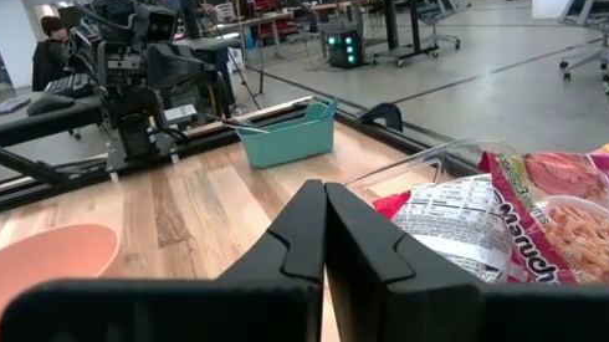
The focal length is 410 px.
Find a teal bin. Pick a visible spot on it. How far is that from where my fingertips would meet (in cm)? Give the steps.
Where the fingertips would meet: pixel (327, 198), depth: about 10.9 cm
Teal bin: pixel (296, 139), depth: about 62.1 cm
Forward = object depth - fingertip depth = 62.1 - 10.9 = 51.2 cm
Right of the fingertips: about 0.2 cm
Down from the fingertips: about -0.3 cm
Distance = sqrt(forward^2 + right^2 + down^2) = sqrt(51.2^2 + 0.2^2 + (-0.3)^2) = 51.2 cm
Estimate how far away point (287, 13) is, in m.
5.406
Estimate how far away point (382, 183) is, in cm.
51.7
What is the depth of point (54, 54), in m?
3.462
